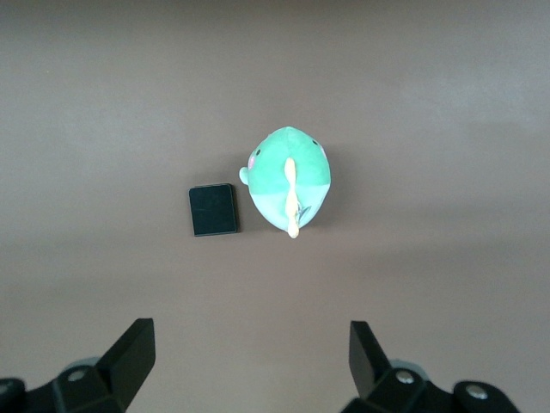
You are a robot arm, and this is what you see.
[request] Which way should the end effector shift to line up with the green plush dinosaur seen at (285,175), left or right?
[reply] Right.
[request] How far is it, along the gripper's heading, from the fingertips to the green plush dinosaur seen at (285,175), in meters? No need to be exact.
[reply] About 0.22 m.
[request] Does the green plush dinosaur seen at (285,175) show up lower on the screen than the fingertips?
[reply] No.
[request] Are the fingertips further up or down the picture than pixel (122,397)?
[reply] Up.
